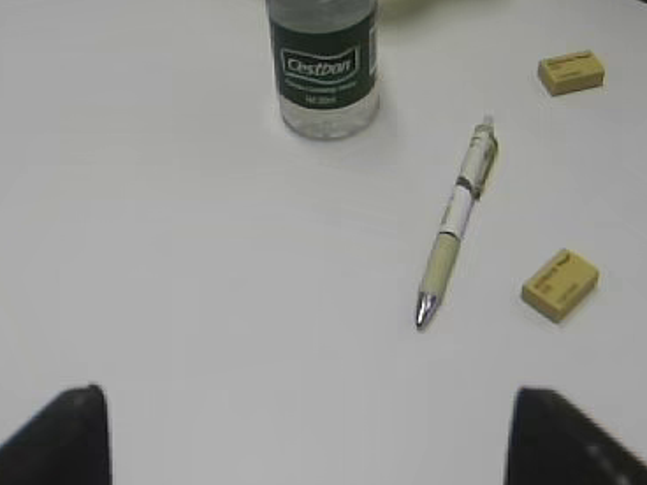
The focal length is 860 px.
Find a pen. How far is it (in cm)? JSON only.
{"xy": [482, 148], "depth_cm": 46.4}
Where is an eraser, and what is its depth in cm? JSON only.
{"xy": [559, 285], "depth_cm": 39.2}
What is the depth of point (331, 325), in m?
0.402
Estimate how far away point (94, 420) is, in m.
0.110
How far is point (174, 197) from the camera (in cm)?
46.5
